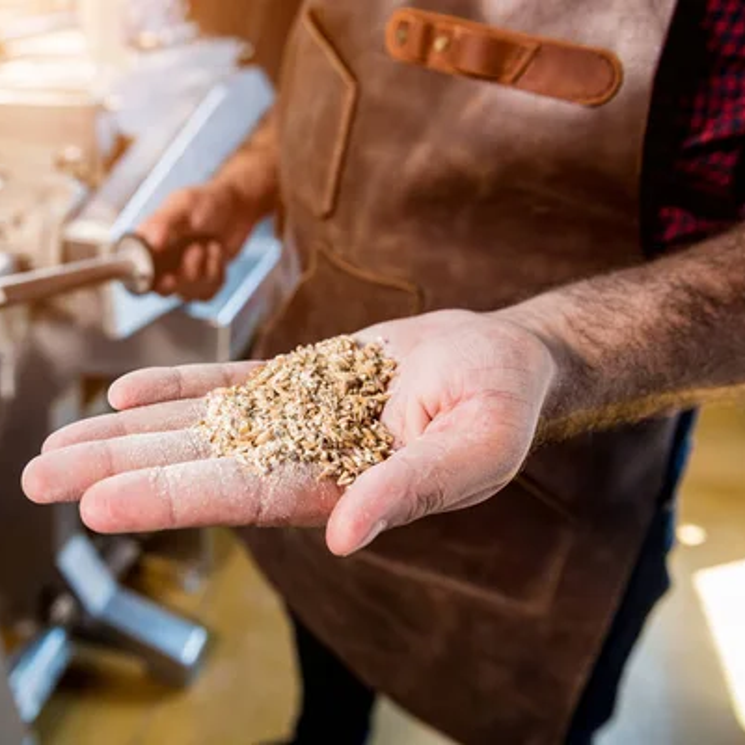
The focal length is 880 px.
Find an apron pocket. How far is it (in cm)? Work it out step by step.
Position in the image: (487, 550)
Opposite edges: (356, 555), (572, 542)
Apparent size = √((572 - 356)² + (555 - 542)²) = 216 px
Real size ≈ 11.6 cm
Distance = focal length × real size / apparent size = 880 × 11.6 / 216 = 47.3 cm
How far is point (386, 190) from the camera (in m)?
0.434
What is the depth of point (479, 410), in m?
0.304
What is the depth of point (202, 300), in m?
0.585
